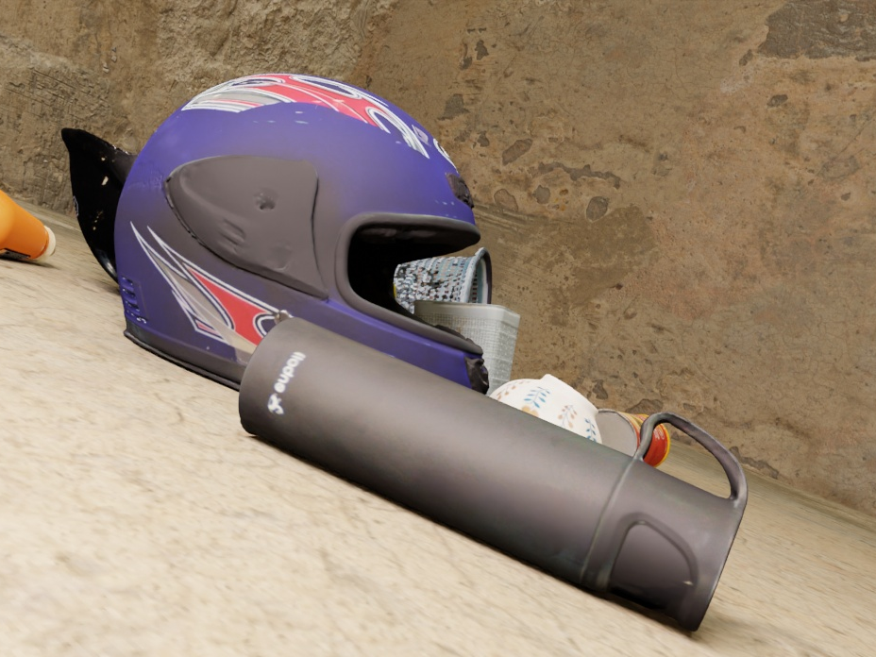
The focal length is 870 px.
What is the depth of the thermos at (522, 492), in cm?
43.0
